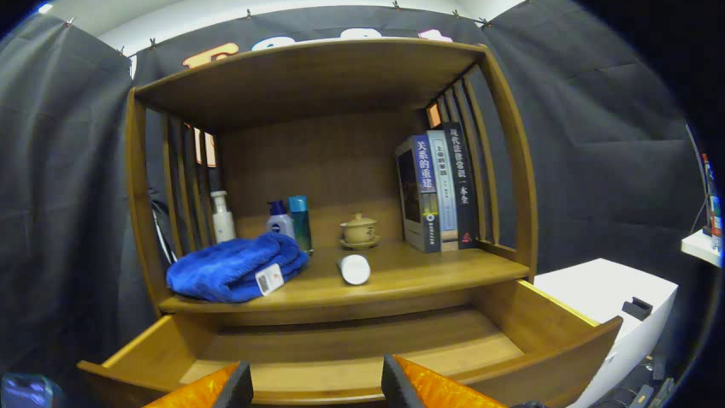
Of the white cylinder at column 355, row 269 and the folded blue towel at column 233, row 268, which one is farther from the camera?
Probably the white cylinder.
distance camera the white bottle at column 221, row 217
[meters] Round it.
About 0.55 m.
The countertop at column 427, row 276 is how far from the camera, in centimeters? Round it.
I'd estimate 37 cm.
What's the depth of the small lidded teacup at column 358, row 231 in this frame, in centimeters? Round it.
Depth: 59 cm.
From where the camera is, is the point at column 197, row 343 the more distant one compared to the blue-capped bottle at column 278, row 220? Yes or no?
no
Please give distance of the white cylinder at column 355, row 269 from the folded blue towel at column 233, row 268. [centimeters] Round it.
Best guess: 16 cm.
